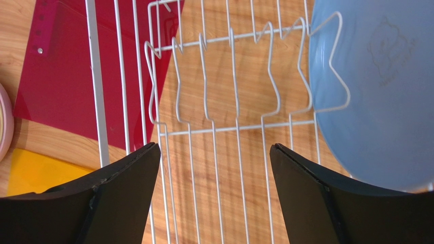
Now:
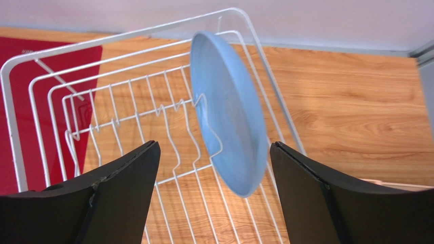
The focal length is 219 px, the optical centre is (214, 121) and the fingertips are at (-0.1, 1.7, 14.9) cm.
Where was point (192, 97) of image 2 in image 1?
[308, 23]
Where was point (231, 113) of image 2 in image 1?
[386, 50]
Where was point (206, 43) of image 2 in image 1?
out of view
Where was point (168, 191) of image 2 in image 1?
[249, 140]
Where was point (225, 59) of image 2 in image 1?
out of view
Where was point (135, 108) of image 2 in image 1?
[228, 29]
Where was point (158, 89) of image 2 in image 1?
[261, 7]
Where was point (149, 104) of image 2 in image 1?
[245, 26]
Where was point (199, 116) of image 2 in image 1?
[312, 51]
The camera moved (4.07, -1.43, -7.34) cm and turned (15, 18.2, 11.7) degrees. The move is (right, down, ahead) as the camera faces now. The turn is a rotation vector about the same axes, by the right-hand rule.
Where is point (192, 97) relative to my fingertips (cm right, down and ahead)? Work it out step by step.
Match in image 1: (308, 23)
Lens distortion: small
Corrected for the turn = (308, 23) rotated by (-15, -18.2, -11.7) degrees = (216, 82)
Disparity in x = 216 - 192 = 24 px
Pixels from centre = 216 - 214 = 2 px
Depth = (focal length * move right - pixels from centre * move ahead) / disparity = (219 * 4.07 - 2 * (-7.34)) / 24 = (891.33 - (-14.68)) / 24 = 906.01 / 24 = 37.8 cm
Right of the camera = (x - centre x) * depth / focal length = (192 - 214) * 37.8 / 219 = -3.8 cm
Down from the camera = (y - centre y) * depth / focal length = (97 - 121) * 37.8 / 219 = -4.1 cm
From the fingertips = (right, down, depth) - fingertips = (-3.8, -4.1, 37.8) - (-0.1, 1.7, 14.9) = (-3.7, -5.8, 22.9) cm
Would the fingertips close on that exact spot? no
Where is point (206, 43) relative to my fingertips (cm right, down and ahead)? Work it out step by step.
Match in image 1: out of view, so can't triangulate
Depth by eye ~ 24.8 cm
Right of the camera = (x - centre x) * depth / focal length = (206 - 214) * 24.8 / 219 = -0.9 cm
Down from the camera = (y - centre y) * depth / focal length = (43 - 121) * 24.8 / 219 = -8.8 cm
From the fingertips = (right, down, depth) - fingertips = (-0.9, -8.8, 24.8) - (-0.1, 1.7, 14.9) = (-0.8, -10.5, 9.9) cm
Would the fingertips close on that exact spot? no
